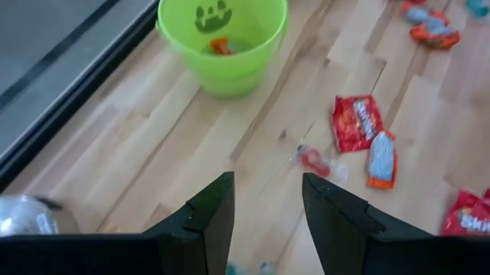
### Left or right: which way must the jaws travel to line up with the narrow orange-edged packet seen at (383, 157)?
right

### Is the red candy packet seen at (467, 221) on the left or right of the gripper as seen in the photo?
right

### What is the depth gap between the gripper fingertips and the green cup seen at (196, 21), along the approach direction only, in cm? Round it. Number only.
29

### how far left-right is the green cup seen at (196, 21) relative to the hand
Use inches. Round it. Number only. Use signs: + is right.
-3

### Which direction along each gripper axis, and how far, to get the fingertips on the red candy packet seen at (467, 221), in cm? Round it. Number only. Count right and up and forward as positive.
[26, -14, 15]

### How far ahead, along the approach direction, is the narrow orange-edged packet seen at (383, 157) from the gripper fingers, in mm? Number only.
198

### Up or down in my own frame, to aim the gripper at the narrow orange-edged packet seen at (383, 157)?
down

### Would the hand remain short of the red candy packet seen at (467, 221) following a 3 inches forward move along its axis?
yes

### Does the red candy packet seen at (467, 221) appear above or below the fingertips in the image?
below

